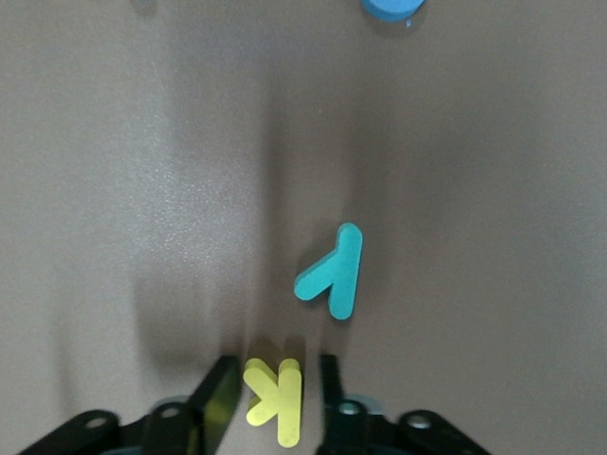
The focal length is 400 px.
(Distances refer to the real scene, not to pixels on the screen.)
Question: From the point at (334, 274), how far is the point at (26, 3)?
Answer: 14 centimetres

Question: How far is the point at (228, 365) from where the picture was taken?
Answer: 15 centimetres

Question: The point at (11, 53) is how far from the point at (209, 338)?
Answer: 12 centimetres

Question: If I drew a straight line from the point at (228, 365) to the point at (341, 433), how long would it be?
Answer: 6 centimetres

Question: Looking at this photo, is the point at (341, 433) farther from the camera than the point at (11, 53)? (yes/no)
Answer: No

